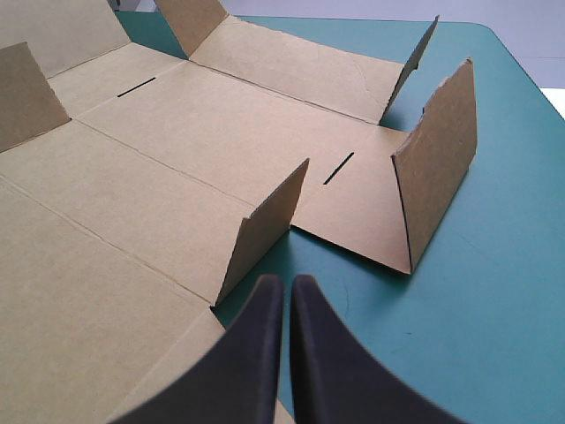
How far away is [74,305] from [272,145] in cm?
23.4

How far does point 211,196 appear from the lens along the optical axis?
0.387 m

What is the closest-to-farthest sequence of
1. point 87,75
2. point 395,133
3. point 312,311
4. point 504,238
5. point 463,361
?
point 312,311 → point 463,361 → point 504,238 → point 395,133 → point 87,75

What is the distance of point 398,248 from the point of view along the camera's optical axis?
350 mm

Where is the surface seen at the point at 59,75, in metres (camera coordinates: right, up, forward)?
(-0.270, 0.141, 0.537)

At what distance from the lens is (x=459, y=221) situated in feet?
1.236

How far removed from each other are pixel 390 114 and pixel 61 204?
1.153 feet

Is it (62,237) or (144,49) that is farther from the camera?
(144,49)

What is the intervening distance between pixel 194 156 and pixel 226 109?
0.091m

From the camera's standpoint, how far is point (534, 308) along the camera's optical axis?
0.315 m

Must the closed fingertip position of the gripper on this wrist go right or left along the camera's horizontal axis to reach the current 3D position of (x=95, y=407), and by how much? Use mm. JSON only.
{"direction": "left", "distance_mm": 107}

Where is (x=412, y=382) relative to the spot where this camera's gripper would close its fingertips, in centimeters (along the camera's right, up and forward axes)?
(8.0, -8.6, 14.9)

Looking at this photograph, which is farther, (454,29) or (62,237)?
(454,29)

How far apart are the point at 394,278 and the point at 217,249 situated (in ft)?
0.449

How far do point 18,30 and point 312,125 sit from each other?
362 millimetres

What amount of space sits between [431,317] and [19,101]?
41.6cm

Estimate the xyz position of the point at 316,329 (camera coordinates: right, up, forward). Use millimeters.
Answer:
(7, -28, 89)

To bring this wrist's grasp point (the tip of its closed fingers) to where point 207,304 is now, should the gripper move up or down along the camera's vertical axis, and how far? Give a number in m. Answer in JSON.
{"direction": "down", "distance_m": 0.047}

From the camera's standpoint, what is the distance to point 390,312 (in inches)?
12.08

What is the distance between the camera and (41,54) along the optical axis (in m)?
0.535

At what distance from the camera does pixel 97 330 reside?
28.7cm

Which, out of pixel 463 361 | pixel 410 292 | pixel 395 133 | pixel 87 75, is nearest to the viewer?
pixel 463 361

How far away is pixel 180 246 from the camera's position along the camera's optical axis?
13.54 inches

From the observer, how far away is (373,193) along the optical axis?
0.398 metres

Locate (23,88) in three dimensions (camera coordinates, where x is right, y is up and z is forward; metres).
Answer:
(-0.249, 0.099, 0.425)

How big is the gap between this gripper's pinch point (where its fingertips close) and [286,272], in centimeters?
20.8

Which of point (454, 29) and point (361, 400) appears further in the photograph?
point (454, 29)
